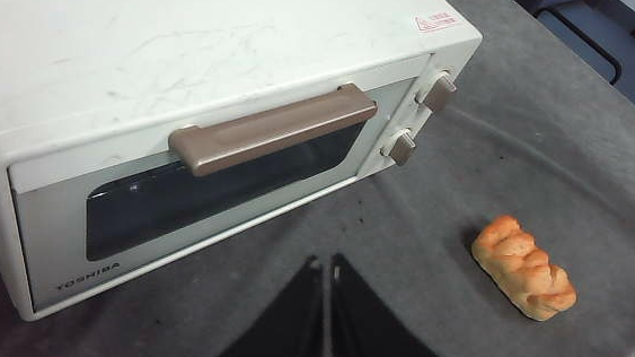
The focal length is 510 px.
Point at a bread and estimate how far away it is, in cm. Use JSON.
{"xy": [522, 267], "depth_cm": 50.1}
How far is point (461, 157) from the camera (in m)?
0.65
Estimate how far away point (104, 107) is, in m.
0.25
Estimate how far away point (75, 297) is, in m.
0.35
